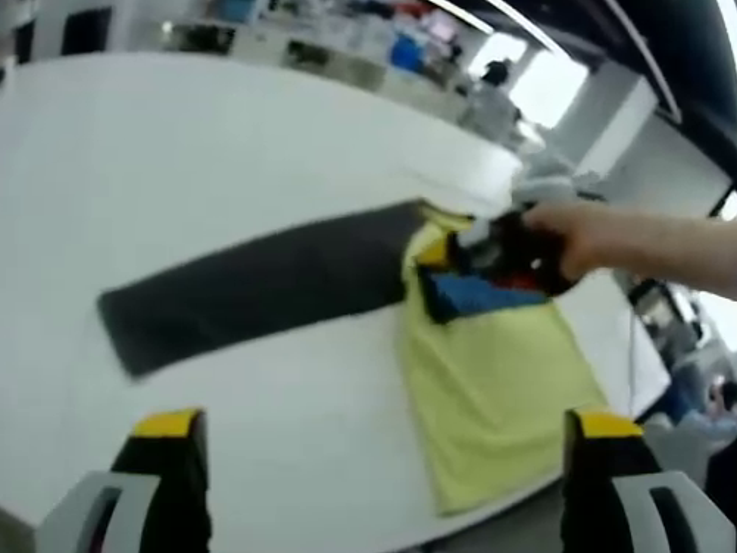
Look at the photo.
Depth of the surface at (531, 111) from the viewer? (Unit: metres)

The surface at (531, 111) appears at a camera distance of 4.566 metres.

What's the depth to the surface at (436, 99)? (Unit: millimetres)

Relative to the camera, the surface at (436, 99) sits at a depth of 2243 millimetres.

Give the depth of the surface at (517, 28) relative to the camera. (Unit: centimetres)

Measured from the camera, the surface at (517, 28) is 436.1 centimetres away.

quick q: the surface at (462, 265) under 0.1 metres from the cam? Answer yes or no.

No.

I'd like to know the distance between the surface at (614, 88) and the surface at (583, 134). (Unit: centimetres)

The segment joining the surface at (614, 88) and the surface at (583, 134) has a length of 94.3 centimetres.

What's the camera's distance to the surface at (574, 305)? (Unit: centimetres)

The camera is separated from the surface at (574, 305) by 53.6 centimetres.

